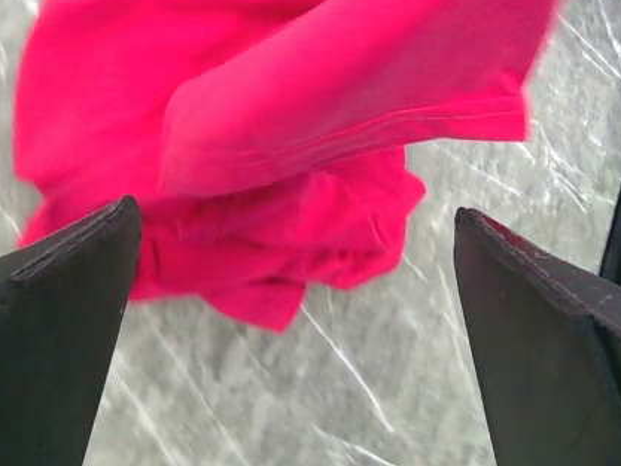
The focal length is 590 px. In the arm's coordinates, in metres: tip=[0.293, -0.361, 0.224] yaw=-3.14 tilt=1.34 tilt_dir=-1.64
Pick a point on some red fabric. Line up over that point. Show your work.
Red fabric: pixel (249, 100)
Going straight down, the gripper lands at: (198, 330)
Offset right in the image: about -0.011 m, after correcting for the viewing angle (in raw pixels, the point is right of the landing spot)
Offset up in the image: about 0.044 m
Image right, in the arm's axes = (cos(yaw), sin(yaw)) = (cos(-3.14), sin(-3.14)) = (-1.000, -0.002)
Image up, in the arm's axes = (-sin(yaw), cos(yaw)) = (0.002, -1.000)
Move = offset right * image right + offset up * image up = -0.011 * (-1.000, -0.002) + 0.044 * (0.002, -1.000) = (0.011, -0.044) m
Goal = tip + move = (0.293, -0.361) + (0.011, -0.044) = (0.304, -0.405) m
Length of the move = sqrt(0.011^2 + (-0.044)^2) = 0.045 m
Lined up before the move (within 0.02 m)? 0.045 >= 0.02, so no
